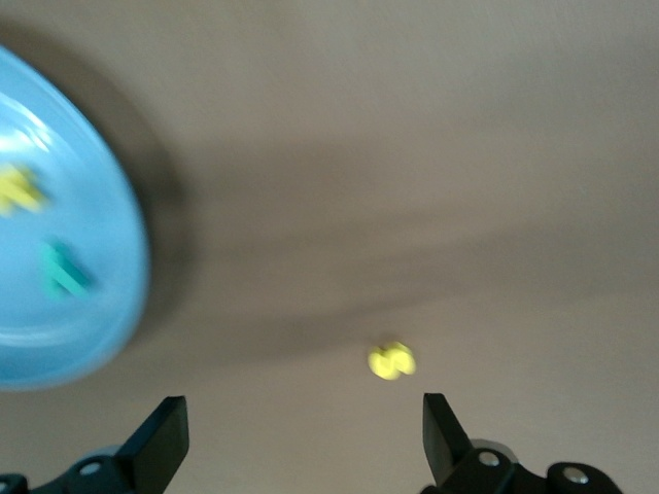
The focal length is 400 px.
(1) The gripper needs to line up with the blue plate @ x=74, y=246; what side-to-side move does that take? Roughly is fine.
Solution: Left: 14 centimeters.
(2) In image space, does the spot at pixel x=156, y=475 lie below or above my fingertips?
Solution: Below.
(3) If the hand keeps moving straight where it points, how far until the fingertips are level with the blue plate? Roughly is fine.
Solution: 6 centimeters.
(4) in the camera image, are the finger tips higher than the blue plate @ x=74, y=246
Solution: No.
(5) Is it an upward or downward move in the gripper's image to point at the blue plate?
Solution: Up.
